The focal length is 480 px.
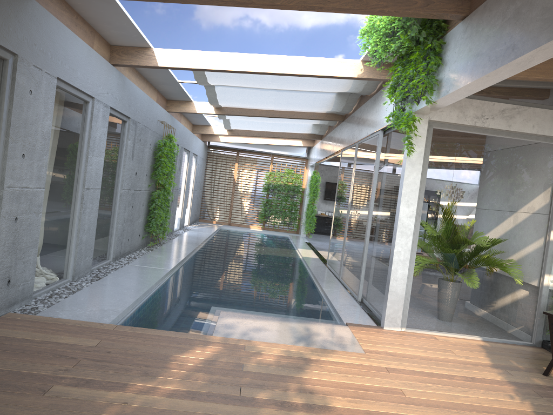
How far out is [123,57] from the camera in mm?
7037

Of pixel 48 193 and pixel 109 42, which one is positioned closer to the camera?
pixel 48 193

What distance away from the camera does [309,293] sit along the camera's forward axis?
8.04m

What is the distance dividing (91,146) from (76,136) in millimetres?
360

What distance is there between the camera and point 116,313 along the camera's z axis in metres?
5.26

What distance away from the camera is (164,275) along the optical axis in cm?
766

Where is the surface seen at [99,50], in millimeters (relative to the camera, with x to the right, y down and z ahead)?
(-2440, -2158, 6587)

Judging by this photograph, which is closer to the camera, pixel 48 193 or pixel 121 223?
pixel 48 193

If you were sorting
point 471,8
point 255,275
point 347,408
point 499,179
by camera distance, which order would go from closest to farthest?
point 347,408
point 471,8
point 499,179
point 255,275

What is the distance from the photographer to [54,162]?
18.3 feet

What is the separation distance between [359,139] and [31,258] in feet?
19.9

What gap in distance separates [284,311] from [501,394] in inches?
119

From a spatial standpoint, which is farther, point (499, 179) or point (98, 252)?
point (98, 252)

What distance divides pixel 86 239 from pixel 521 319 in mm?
5907

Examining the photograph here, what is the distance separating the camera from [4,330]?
4.25 metres

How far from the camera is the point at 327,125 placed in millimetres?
13885

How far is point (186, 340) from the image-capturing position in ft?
15.2

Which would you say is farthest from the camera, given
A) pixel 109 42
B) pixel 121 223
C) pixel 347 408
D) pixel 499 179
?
pixel 121 223

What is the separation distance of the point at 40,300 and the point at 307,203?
13.2m

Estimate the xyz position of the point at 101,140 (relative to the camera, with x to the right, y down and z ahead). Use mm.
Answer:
(-2501, -955, 6855)

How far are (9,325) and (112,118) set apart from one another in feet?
12.7

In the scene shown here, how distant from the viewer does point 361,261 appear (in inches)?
305

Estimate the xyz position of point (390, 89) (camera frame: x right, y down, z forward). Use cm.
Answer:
(155, -161, 654)
